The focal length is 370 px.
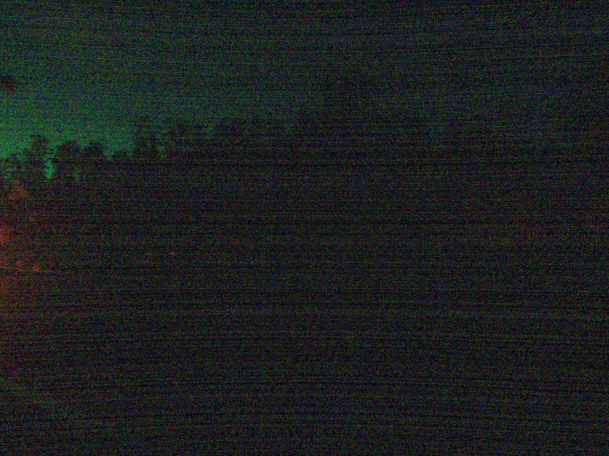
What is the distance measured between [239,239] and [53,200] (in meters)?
42.7

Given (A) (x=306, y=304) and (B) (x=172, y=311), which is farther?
(A) (x=306, y=304)

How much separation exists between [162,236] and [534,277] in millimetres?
66798

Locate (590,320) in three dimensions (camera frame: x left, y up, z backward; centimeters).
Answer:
(-532, -167, -717)

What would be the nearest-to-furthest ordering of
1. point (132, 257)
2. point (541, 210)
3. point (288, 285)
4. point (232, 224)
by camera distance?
point (288, 285) < point (132, 257) < point (541, 210) < point (232, 224)

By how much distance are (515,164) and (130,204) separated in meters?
74.5

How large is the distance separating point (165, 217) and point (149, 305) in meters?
57.1

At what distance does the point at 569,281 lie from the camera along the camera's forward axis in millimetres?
11040

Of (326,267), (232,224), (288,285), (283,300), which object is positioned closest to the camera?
(283,300)

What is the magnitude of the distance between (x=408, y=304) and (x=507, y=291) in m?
4.20

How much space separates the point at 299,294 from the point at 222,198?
53.4 m

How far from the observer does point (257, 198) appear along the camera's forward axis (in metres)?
60.1

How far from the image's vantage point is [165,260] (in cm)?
1971

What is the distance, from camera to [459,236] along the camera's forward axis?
19.2 metres

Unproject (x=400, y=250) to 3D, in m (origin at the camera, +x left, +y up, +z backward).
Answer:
(-4.89, -1.13, -19.24)

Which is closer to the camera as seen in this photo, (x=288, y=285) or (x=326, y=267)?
(x=288, y=285)

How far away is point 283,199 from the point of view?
193 feet

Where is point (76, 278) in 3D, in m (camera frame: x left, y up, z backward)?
(8.62, -1.83, -13.73)

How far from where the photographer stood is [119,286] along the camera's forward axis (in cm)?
1147

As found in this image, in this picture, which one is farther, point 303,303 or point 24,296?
point 24,296

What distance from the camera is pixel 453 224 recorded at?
20.2m

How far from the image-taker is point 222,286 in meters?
11.5

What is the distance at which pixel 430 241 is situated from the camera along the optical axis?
20.4m
